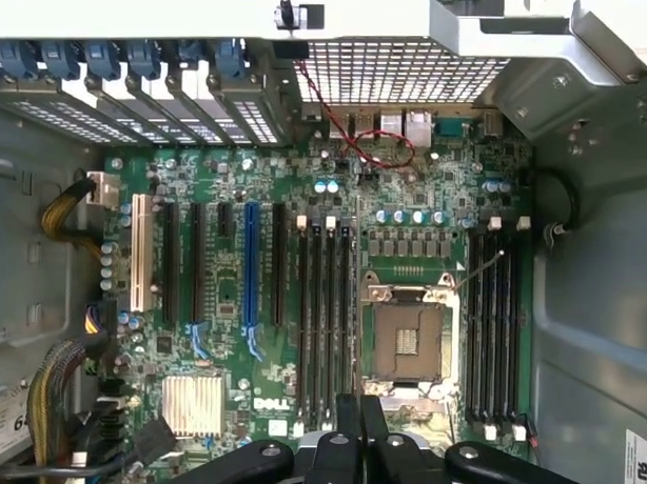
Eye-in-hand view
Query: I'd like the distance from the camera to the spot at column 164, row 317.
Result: About 30 cm from the camera.
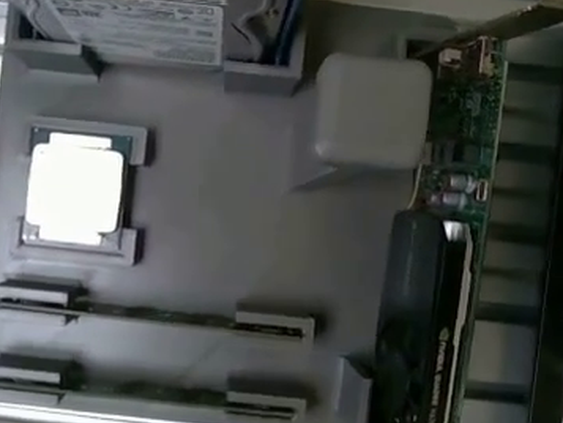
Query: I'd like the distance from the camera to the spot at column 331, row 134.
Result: About 16 cm from the camera.
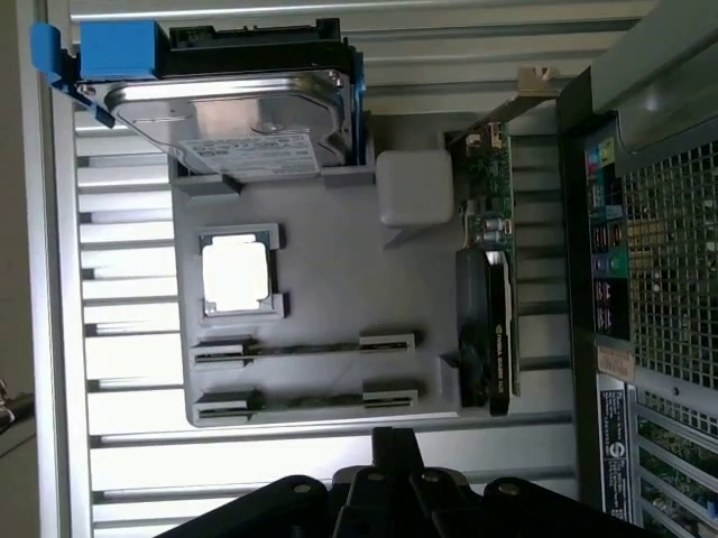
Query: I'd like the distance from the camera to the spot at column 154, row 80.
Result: About 16 cm from the camera.
